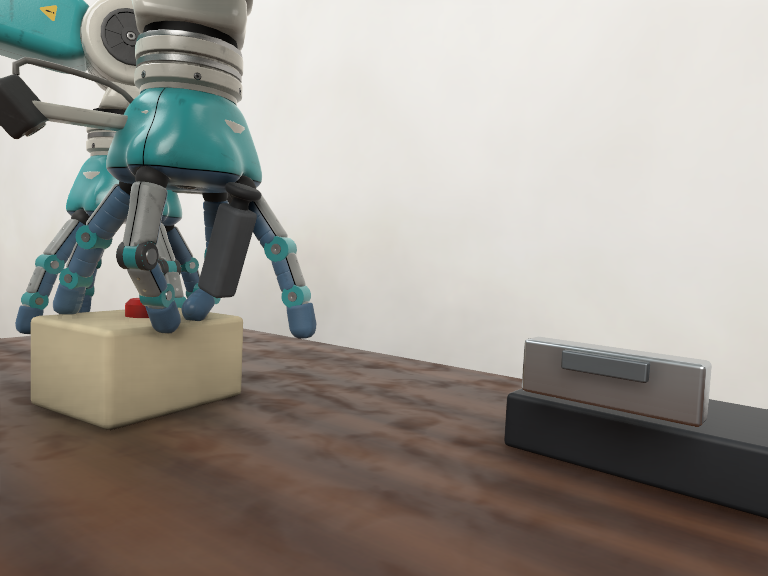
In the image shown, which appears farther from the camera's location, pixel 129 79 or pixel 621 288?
pixel 621 288

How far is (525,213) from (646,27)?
21.4cm

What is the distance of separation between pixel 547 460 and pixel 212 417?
7.57 inches

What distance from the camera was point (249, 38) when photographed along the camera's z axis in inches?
34.95

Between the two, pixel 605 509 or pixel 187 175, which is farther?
pixel 187 175

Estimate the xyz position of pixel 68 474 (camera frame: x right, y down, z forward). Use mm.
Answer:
(-138, 82, 247)

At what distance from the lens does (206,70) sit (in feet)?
1.006

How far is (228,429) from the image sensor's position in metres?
0.315

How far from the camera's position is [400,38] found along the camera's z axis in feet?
2.368

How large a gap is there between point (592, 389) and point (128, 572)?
18.2 centimetres

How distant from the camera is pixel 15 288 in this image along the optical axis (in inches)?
55.95

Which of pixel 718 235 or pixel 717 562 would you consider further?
pixel 718 235

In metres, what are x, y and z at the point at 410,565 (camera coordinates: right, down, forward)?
(0.009, 0.093, 0.188)

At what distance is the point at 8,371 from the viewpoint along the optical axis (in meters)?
0.423

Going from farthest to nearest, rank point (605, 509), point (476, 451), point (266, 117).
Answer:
point (266, 117)
point (476, 451)
point (605, 509)

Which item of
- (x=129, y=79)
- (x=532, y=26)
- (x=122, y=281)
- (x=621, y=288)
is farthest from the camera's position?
(x=122, y=281)

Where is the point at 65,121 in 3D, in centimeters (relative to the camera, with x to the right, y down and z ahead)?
(-16.7, -8.7, 29.5)

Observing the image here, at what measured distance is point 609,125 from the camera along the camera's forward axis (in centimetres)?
57.6

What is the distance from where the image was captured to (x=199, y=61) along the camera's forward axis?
30.5 centimetres

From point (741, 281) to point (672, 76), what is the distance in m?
0.205

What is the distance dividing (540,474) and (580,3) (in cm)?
51.8

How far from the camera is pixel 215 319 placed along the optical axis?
0.363m

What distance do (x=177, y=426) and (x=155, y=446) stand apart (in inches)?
1.26
